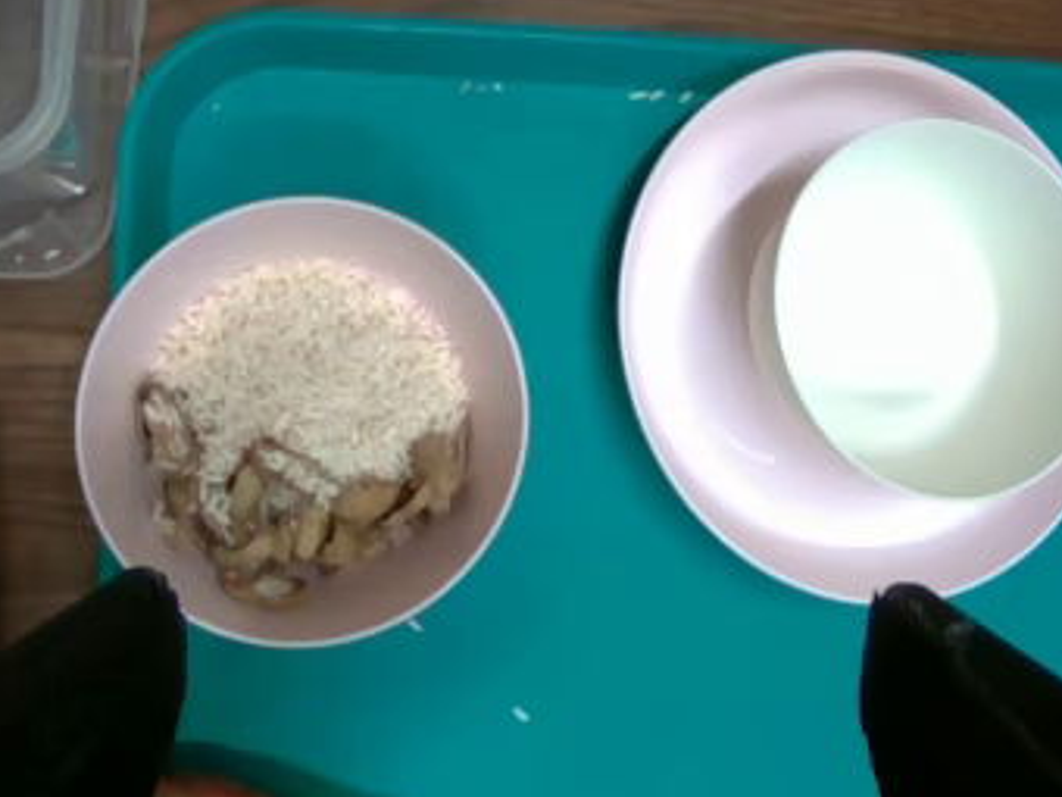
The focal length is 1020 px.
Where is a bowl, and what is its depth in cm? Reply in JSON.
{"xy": [382, 592], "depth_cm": 28.3}
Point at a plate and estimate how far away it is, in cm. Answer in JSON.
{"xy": [841, 532], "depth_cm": 34.3}
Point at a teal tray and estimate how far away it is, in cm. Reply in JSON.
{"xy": [620, 686], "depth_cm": 32.8}
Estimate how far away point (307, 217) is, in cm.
29.0
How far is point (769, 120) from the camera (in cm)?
36.0
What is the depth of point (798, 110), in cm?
36.3
